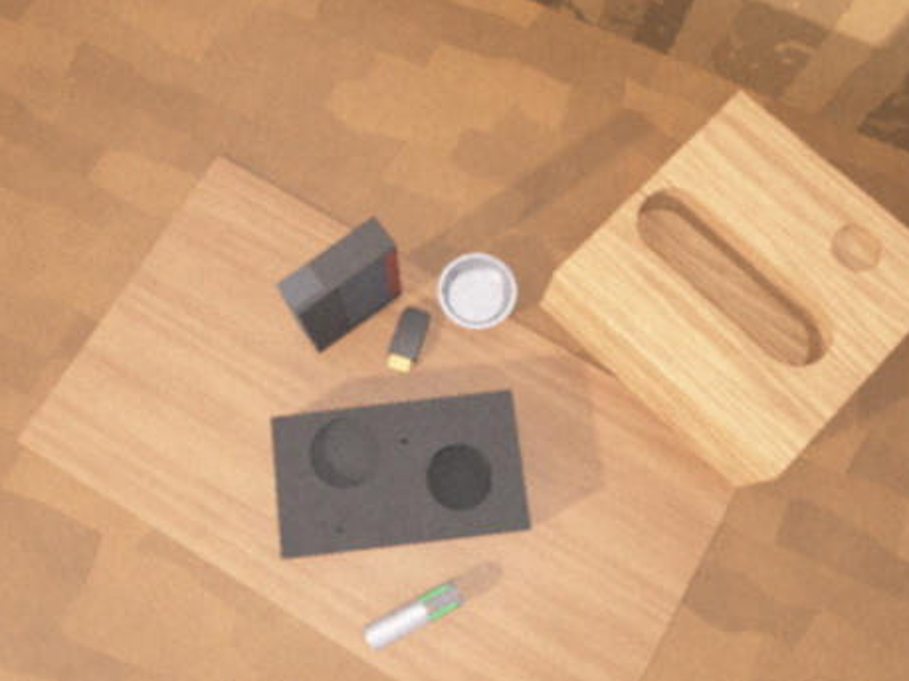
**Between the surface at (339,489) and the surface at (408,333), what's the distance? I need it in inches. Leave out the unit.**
4.8

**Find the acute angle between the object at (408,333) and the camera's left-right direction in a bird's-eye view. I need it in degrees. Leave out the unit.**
72

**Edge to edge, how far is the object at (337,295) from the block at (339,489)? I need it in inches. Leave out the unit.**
1.8

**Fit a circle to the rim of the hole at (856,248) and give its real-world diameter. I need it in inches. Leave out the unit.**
1.3

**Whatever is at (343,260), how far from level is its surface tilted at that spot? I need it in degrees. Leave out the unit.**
0

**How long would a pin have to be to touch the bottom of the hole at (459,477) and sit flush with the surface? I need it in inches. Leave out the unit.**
0.8

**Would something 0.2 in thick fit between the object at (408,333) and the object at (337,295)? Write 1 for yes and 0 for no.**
1

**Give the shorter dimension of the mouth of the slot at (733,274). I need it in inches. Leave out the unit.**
2.0

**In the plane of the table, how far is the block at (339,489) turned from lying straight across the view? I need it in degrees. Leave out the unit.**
7

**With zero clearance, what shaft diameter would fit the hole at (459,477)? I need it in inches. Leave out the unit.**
1.7

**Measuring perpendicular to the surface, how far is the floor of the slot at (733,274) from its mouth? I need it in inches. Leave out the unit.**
1.5

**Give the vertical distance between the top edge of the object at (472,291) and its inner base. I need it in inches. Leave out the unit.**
0.5

